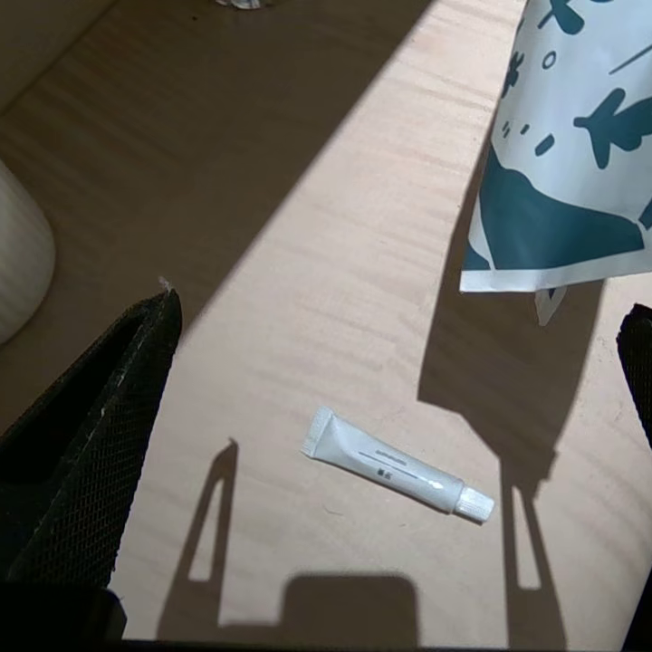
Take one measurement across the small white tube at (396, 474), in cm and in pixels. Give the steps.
Actual size ≈ 7.3 cm
Edges: (308, 427), (484, 521)
Size in the image = √((484 - 308)² + (521 - 427)²) = 200 px
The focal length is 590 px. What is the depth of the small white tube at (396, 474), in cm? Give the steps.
Depth = focal length × actual size / size in the image = 590 × 7.3 / 200 = 21.5 cm
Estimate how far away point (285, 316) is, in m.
0.25
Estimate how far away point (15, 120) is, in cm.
28.7
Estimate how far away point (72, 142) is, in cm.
28.2
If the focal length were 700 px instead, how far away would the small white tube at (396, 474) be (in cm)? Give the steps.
Depth = focal length × actual size / size in the image = 700 × 7.3 / 200 = 25.6 cm
